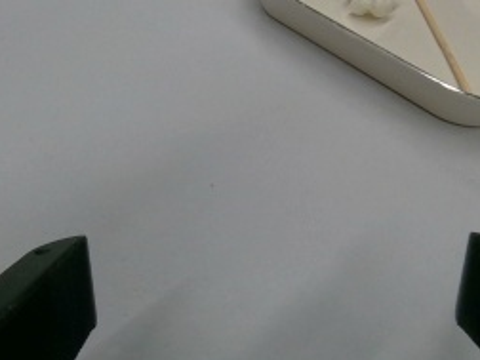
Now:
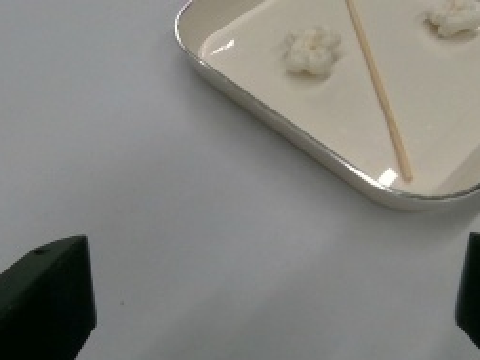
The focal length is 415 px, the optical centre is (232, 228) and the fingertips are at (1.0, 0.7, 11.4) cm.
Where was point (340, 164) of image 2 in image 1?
[414, 74]
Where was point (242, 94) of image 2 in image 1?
[318, 17]
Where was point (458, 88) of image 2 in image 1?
out of view
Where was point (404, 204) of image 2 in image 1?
[470, 112]
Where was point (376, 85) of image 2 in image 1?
[433, 28]
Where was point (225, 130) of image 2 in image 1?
[296, 57]
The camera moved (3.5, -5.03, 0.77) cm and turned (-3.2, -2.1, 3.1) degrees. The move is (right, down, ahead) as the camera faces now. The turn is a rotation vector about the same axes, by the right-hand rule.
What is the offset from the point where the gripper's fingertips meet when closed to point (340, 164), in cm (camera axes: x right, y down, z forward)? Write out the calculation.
In image 1: (414, 74)
Lens distortion: small
Corrected for the turn = (414, 74) rotated by (3.2, 2.1, -3.1) degrees = (427, 34)
Disparity in y = 34 - 164 = -130 px
Pixels from centre = 34 - 228 = -194 px
Depth = (focal length × move down - pixels from centre × move ahead) / disparity = (415 × (-5.03) - (-194) × 0.77) / (-130) = (-2087.45 - (-149.38)) / (-130) = -1938.07 / (-130) = 14.9 cm
Right of the camera = (x - centre x) × depth / focal length = (340 - 232) × 14.9 / 415 = 3.9 cm
Down from the camera = (y - centre y) × depth / focal length = (164 - 228) × 14.9 / 415 = -2.3 cm
Offset = (right, down, depth) - fingertips = (3.9, -2.3, 14.9) - (1.0, 0.7, 11.4) = (2.9, -3.0, 3.5) cm
Would closing now pinch that exact spot? no
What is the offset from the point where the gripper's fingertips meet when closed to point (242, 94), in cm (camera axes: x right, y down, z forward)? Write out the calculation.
In image 1: (318, 17)
Lens distortion: small
Corrected for the turn = (318, 17) rotated by (3.2, 2.1, -3.1) degrees = (324, -20)
Disparity in y = -20 - 94 = -114 px
Pixels from centre = -20 - 228 = -248 px
Depth = (focal length × move down - pixels from centre × move ahead) / disparity = (415 × (-5.03) - (-248) × 0.77) / (-114) = (-2087.45 - (-190.96)) / (-114) = -1896.49 / (-114) = 16.6 cm
Right of the camera = (x - centre x) × depth / focal length = (242 - 232) × 16.6 / 415 = 0.4 cm
Down from the camera = (y - centre y) × depth / focal length = (94 - 228) × 16.6 / 415 = -5.4 cm
Offset = (right, down, depth) - fingertips = (0.4, -5.4, 16.6) - (1.0, 0.7, 11.4) = (-0.6, -6.1, 5.2) cm
Would closing now pinch that exact spot? no
